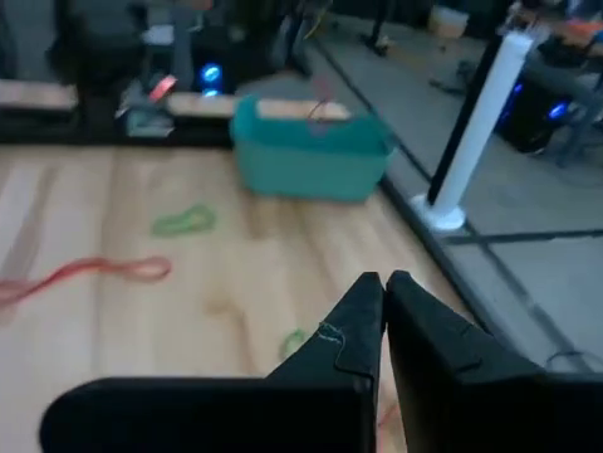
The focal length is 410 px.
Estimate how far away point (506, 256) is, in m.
1.946
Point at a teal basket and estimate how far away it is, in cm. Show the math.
Position in the image: (309, 161)
Endpoints: (235, 141), (386, 166)
Size in pixels = sqrt((386 - 235)**2 + (166 - 141)**2) = 153 px
Real size ~ 18.4 cm
Depth = focal length * real size / size in pixels = 410 * 18.4 / 153 = 49.3 cm
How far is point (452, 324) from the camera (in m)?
0.075
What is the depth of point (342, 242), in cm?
48.5
